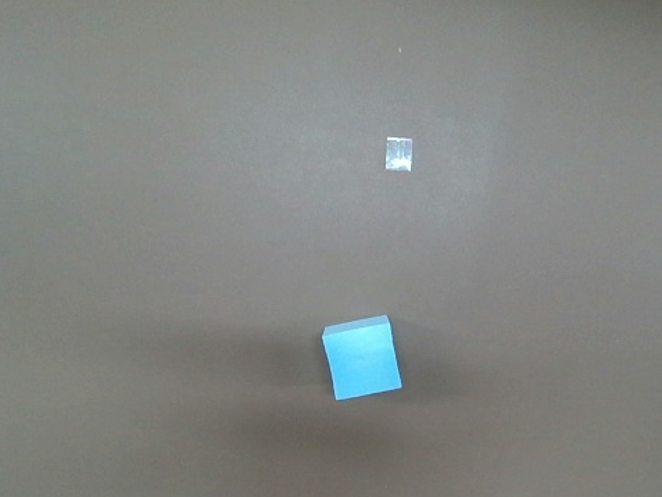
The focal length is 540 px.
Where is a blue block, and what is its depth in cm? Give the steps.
Pixel: (361, 351)
Endpoints: (354, 321), (369, 393)
Apparent span = √((369 - 354)² + (393 - 321)²) = 74 px
Physical span ≈ 6.7 cm
Distance from the camera = focal length · physical span / apparent span = 540 · 6.7 / 74 = 48.9 cm
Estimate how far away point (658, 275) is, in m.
0.52
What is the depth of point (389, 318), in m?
0.53
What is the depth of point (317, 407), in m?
0.54
